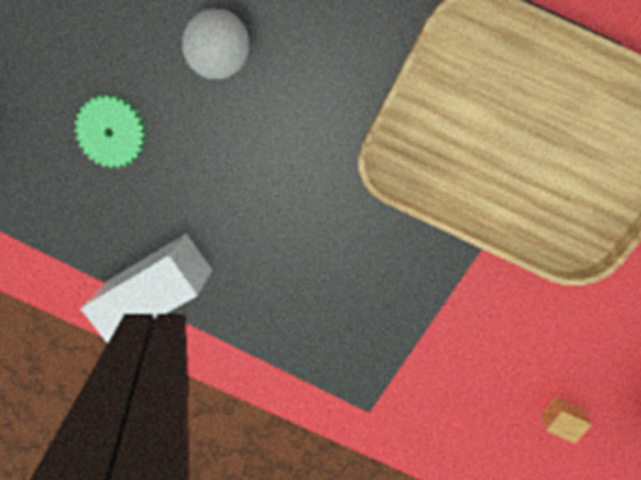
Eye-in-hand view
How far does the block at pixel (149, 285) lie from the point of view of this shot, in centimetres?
approximately 42.2 centimetres
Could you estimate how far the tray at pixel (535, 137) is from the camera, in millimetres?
approximately 409 millimetres
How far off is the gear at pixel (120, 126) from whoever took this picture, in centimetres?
approximately 41.9 centimetres
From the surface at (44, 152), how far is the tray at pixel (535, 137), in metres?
approximately 0.348 metres
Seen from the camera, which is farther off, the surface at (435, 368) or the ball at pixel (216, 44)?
the surface at (435, 368)
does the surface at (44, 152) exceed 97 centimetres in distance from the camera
no
